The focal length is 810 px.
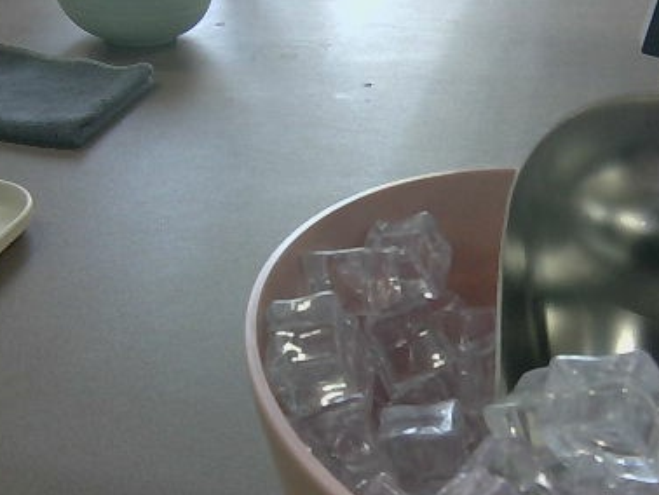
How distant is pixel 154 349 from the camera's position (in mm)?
349

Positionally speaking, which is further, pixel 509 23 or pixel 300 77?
pixel 509 23

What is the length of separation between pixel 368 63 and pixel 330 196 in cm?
23.1

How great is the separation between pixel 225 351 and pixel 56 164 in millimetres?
211

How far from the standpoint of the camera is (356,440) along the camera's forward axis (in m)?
0.206

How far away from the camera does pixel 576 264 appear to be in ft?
0.803

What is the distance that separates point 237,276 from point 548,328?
192 mm

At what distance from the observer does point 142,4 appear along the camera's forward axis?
64.6cm

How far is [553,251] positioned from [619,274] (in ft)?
0.070

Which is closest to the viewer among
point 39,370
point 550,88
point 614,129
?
point 614,129

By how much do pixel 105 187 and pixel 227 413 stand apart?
206mm

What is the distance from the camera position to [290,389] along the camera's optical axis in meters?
0.207

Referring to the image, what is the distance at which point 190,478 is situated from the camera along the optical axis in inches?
11.31

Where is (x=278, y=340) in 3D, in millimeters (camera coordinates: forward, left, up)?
(210, 13, -24)

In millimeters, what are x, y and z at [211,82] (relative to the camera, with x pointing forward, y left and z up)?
(618, 87, 122)

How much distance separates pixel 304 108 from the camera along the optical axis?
0.579 meters

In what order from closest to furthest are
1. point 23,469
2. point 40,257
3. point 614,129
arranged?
point 614,129
point 23,469
point 40,257

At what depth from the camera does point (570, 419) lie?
178 mm

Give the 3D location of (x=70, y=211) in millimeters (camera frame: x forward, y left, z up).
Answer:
(450, 138, 19)

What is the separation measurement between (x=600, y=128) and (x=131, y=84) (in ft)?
1.348

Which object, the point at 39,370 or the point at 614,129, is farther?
the point at 39,370

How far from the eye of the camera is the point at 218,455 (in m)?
0.297
